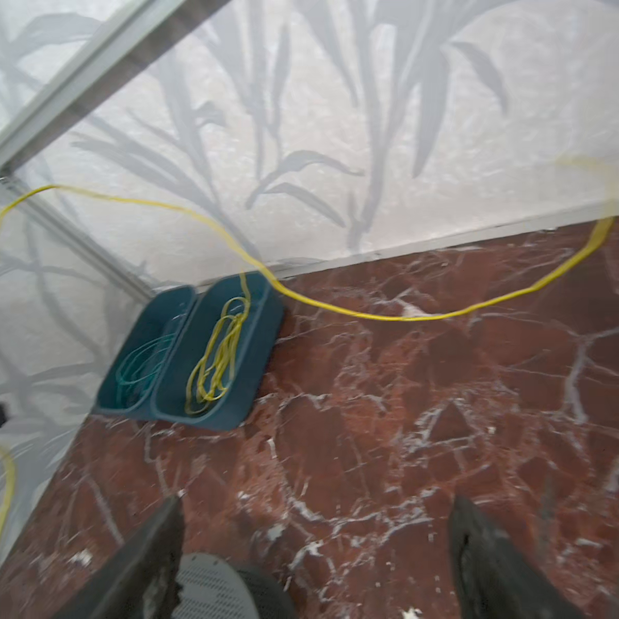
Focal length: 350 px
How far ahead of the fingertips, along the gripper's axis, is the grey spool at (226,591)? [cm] 11.3 cm
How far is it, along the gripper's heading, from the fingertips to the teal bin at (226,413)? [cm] 29.7 cm
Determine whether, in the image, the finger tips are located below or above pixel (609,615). above
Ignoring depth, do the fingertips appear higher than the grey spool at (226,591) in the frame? yes
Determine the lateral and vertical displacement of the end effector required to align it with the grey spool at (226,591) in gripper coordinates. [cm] 7.4 cm left and 26.3 cm down
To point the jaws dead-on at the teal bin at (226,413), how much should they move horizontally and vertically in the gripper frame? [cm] 10.9 cm left and 23.5 cm down
